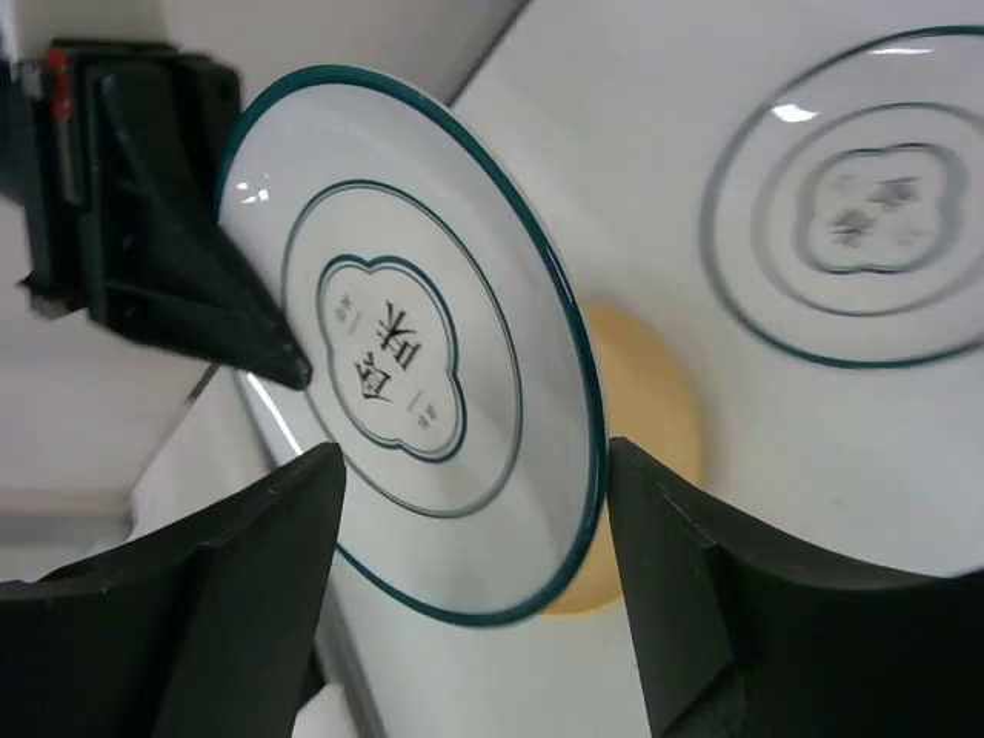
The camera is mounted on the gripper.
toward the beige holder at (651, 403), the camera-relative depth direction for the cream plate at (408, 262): farther
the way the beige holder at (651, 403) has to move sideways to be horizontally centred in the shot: left.
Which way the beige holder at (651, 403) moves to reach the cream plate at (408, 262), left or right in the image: left.
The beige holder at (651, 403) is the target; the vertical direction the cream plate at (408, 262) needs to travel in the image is down.
